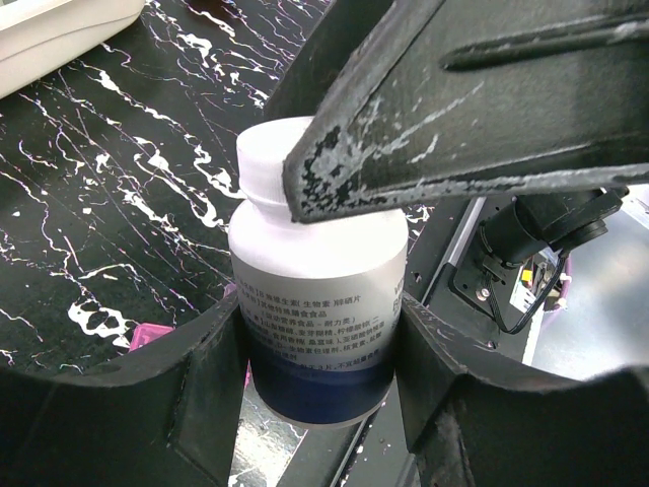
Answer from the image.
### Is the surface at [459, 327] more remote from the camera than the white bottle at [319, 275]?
yes

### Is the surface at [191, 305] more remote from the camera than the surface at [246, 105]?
no

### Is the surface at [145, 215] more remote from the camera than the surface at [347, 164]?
yes

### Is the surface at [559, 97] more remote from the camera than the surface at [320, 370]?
no

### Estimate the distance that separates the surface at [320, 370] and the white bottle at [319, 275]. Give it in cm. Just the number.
3.2

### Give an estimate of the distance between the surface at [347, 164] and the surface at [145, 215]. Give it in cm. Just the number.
32.4

